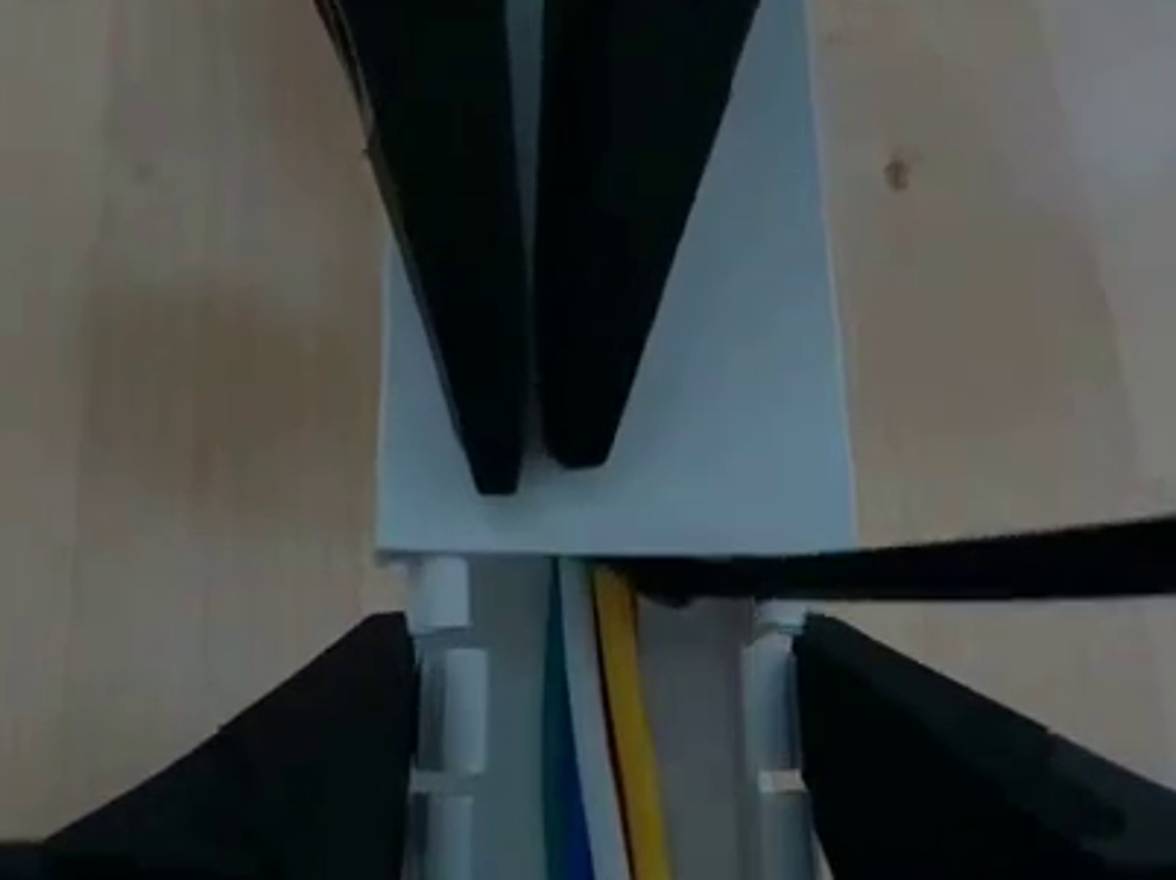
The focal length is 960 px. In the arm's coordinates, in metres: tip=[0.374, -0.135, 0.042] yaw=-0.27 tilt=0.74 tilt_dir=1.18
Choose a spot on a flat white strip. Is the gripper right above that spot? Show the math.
Flat white strip: at (688, 401)
Spot straight below the gripper: (574, 677)
Error right in the picture ≈ 0.006 m
Error up in the picture ≈ 0.021 m
Picture right, in the arm's axes = (cos(yaw), sin(yaw)) = (cos(-0.27), sin(-0.27)) = (0.964, -0.267)
Picture up, in the arm's axes = (-sin(yaw), cos(yaw)) = (0.267, 0.964)
Move = error right × picture right + error up × picture up = 0.006 × (0.964, -0.267) + 0.021 × (0.267, 0.964) = (0.011, 0.019) m
New position = tip + move = (0.374, -0.135) + (0.011, 0.019) = (0.385, -0.116) m
Distance to move = √(0.011² + 0.019²) = 0.022 m
Lined up (within 0.02 m)? 0.022 ≥ 0.02, so no
